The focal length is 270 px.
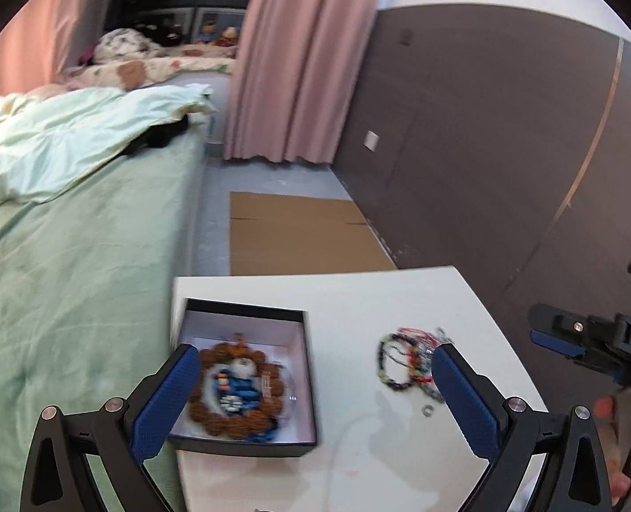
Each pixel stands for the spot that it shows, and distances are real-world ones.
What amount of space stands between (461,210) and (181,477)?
965mm

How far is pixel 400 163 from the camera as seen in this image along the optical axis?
1.132 meters

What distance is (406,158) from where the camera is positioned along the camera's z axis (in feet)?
3.572

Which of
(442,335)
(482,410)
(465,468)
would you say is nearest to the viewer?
(482,410)

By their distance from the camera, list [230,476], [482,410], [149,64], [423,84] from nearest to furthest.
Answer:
[482,410] → [230,476] → [423,84] → [149,64]

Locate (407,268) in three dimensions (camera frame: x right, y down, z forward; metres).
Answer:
(0.382, 0.048, 1.095)

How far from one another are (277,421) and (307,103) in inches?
62.71

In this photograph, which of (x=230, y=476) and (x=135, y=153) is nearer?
(x=230, y=476)

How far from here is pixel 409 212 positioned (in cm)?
108.6

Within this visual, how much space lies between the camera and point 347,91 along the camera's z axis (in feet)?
4.715

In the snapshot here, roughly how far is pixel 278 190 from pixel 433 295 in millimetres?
1201

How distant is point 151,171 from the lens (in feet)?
1.560

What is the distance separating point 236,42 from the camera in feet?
5.533

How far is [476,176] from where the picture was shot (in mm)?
752

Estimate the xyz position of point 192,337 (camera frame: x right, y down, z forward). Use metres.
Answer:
(-0.114, 0.075, 0.228)

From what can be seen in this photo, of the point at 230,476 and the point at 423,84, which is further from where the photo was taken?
the point at 423,84

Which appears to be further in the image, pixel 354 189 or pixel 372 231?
pixel 354 189

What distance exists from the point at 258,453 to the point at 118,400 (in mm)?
141

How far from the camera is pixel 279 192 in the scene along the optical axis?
4.682 feet

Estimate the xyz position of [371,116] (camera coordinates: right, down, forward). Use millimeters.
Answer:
(301, -760, 1333)

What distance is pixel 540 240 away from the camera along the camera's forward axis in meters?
0.546

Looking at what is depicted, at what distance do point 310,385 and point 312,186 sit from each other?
147.3 centimetres

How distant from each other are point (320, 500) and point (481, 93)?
3.502ft
